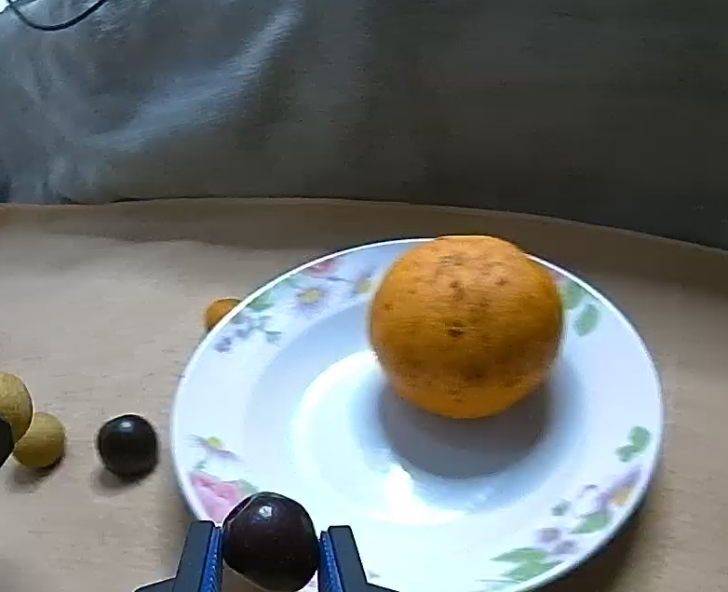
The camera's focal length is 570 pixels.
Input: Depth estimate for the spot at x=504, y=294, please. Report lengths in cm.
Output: About 18.6cm
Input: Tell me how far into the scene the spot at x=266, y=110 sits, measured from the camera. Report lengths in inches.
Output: About 11.8in
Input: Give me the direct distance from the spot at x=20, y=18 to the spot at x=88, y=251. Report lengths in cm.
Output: About 19.4cm
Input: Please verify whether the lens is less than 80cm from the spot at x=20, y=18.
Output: Yes
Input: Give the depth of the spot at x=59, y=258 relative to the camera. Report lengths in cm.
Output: About 38.3cm
